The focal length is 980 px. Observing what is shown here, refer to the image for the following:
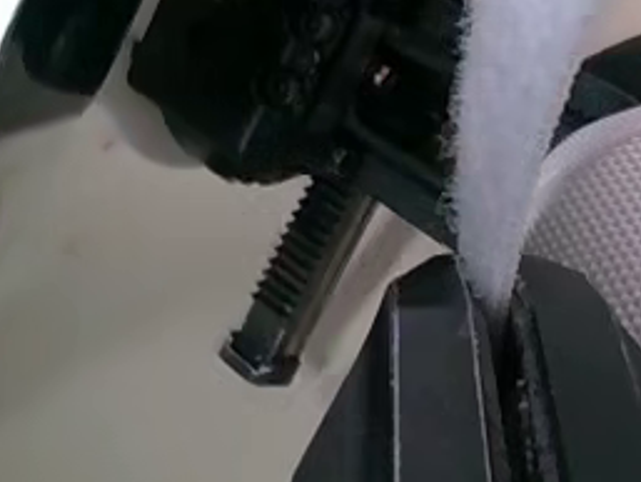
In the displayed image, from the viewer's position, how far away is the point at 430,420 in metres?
0.068

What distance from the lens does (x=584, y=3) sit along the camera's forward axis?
0.221ft

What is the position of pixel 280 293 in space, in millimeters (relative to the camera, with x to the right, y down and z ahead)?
(-7, 10, 180)

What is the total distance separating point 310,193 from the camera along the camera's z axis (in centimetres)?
17.6

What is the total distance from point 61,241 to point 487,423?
0.203 m

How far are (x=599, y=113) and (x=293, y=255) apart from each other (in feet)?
0.216

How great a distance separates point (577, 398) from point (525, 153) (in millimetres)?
21

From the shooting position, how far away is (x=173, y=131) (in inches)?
6.09

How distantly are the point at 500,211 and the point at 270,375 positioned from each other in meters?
0.103

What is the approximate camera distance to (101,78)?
5.38 inches

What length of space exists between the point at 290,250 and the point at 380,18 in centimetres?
5.0

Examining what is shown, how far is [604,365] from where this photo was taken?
0.078 metres

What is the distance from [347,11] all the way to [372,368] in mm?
79

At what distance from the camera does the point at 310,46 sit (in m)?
0.140

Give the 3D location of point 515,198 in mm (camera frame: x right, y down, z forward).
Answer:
(17, -4, 85)

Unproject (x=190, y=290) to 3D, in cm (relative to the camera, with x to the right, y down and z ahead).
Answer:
(-2.8, 1.1, 21.7)

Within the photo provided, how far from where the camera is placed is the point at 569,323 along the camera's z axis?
8.4cm

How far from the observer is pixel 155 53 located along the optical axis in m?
0.149
